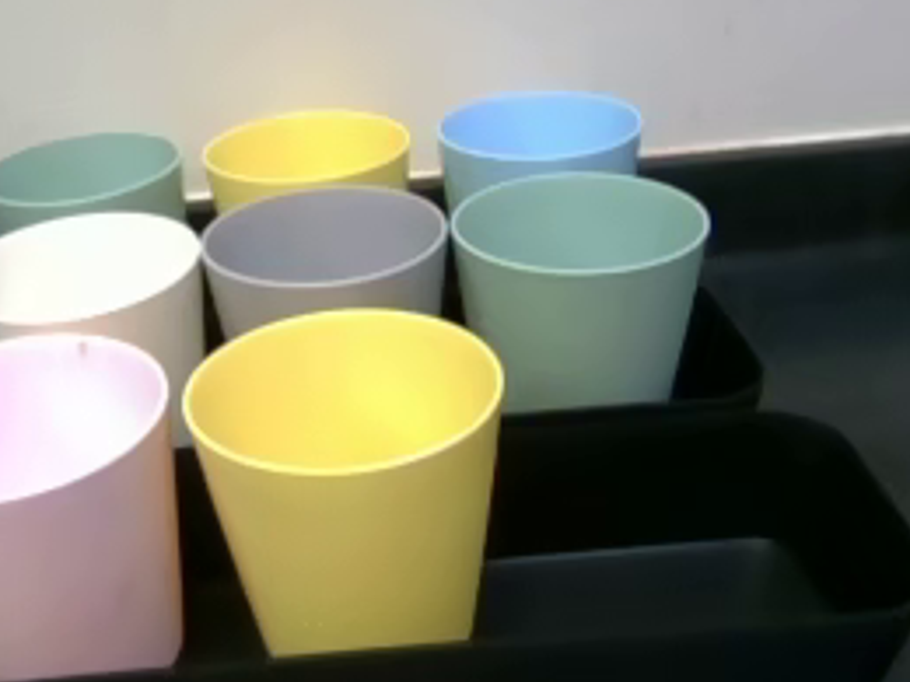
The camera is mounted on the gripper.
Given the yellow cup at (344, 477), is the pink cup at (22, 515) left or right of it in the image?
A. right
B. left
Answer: B. left
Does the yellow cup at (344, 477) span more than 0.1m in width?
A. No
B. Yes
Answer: A. No
